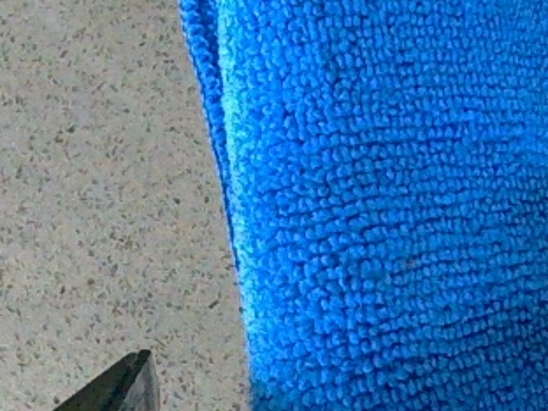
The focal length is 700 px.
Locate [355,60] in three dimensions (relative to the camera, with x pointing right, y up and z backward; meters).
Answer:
(0.012, 0.021, -0.103)

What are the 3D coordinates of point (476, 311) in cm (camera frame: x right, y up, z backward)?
(2.9, -1.5, -9.6)

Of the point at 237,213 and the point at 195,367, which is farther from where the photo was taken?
the point at 195,367

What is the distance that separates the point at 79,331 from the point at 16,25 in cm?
13.0

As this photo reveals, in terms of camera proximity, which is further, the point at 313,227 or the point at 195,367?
the point at 195,367

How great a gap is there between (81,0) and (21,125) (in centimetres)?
5.7

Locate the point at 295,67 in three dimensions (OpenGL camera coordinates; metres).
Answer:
(0.003, 0.020, -0.102)

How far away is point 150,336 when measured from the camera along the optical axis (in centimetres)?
26.1

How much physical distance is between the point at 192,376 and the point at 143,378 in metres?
0.16

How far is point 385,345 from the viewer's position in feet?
0.30

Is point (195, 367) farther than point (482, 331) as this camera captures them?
Yes

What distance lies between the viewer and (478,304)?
9.6 centimetres

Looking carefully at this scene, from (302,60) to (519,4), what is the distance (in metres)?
0.04

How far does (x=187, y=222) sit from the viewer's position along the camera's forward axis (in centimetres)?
27.0

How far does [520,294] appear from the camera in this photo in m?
0.10

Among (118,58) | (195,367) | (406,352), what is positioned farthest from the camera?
(118,58)

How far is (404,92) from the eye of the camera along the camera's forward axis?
0.340ft

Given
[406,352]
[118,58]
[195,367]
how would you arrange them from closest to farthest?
1. [406,352]
2. [195,367]
3. [118,58]

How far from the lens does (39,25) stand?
0.997 feet

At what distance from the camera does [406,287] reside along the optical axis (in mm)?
94

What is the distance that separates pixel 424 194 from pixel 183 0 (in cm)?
6.7

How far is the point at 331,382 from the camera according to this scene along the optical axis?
89mm

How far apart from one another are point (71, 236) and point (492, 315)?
210 millimetres
